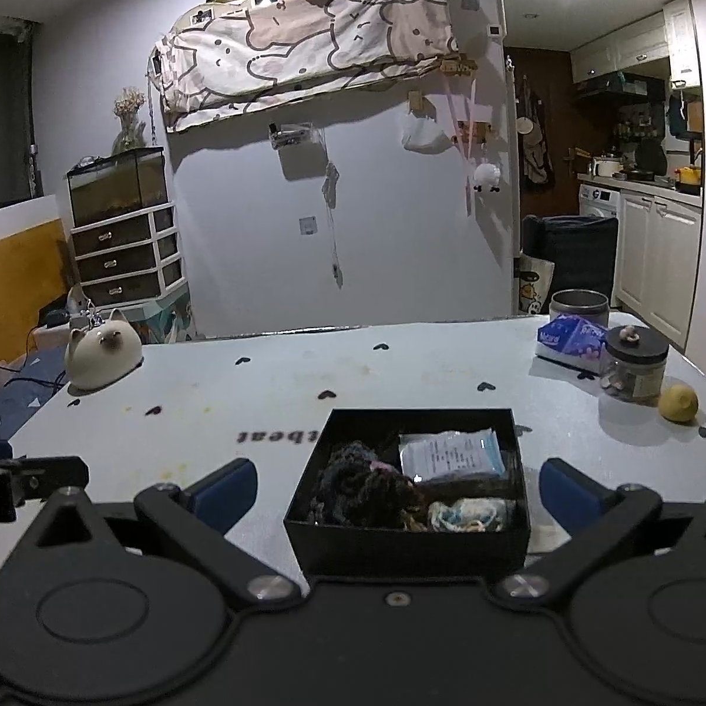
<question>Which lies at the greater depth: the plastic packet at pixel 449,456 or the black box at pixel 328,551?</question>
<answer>plastic packet</answer>
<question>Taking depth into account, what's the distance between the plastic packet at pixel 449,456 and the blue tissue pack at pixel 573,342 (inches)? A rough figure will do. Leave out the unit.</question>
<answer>13</answer>
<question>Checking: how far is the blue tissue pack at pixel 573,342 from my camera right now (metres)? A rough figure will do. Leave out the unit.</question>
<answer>0.63</answer>
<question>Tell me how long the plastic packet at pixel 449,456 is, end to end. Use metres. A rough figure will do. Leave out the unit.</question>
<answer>0.10</answer>
